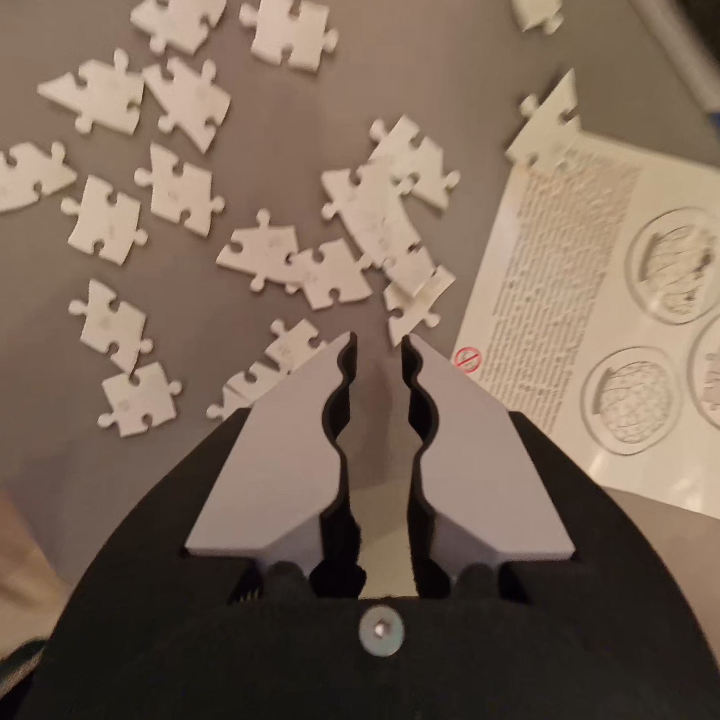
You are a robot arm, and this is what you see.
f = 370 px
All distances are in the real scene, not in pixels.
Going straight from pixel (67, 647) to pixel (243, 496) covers 30mm.
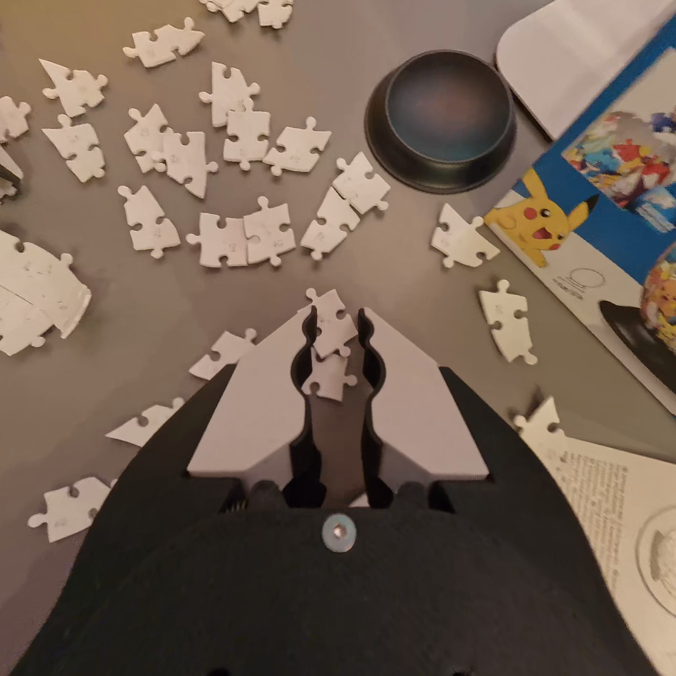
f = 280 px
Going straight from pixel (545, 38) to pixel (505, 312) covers 179mm.
